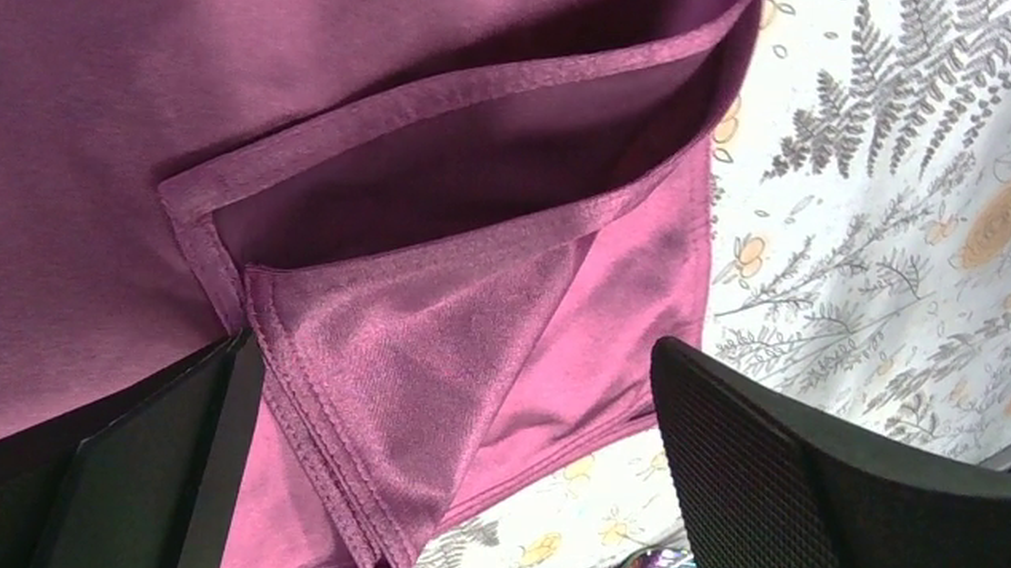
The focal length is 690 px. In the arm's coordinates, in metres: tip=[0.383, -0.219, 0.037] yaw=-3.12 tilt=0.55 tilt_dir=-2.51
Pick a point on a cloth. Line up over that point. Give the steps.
Cloth: pixel (380, 74)
Going straight down, the gripper lands at: (434, 323)
Offset right in the image ≈ -0.005 m
Offset up in the image ≈ 0.054 m
Image right, in the arm's axes = (cos(yaw), sin(yaw)) = (cos(-3.12), sin(-3.12)) = (-1.000, -0.022)
Image up, in the arm's axes = (-sin(yaw), cos(yaw)) = (0.022, -1.000)
Move = offset right · image right + offset up · image up = -0.005 · (-1.000, -0.022) + 0.054 · (0.022, -1.000) = (0.006, -0.054) m
Goal = tip + move = (0.383, -0.219) + (0.006, -0.054) = (0.389, -0.273) m
Distance to move = √(0.006² + (-0.054)²) = 0.054 m
Lined up before the move (within 0.02 m)? 0.054 ≥ 0.02, so no
